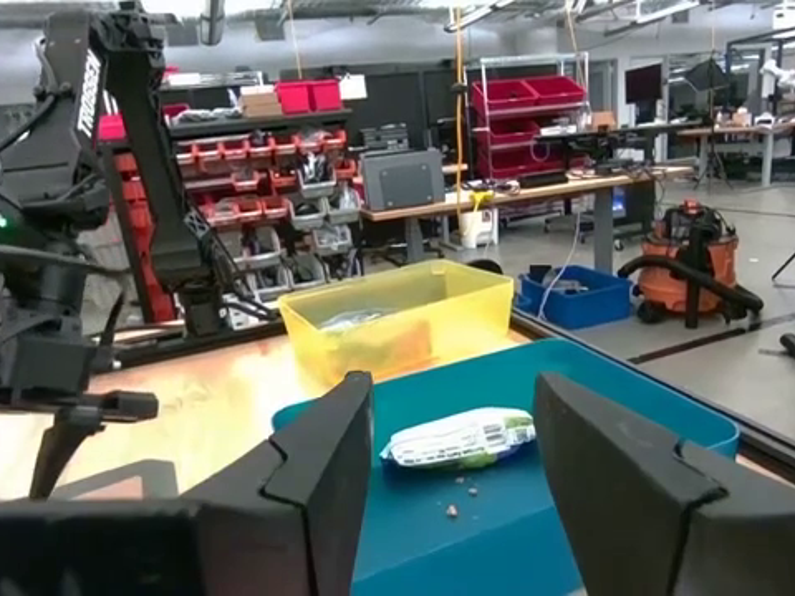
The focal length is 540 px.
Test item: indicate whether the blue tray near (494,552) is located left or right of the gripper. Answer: right
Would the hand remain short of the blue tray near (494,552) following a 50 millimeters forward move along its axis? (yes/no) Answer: yes
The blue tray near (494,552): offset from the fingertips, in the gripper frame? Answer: right by 35 millimeters, then down by 158 millimeters, then forward by 112 millimeters
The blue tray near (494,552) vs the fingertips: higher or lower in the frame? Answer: lower
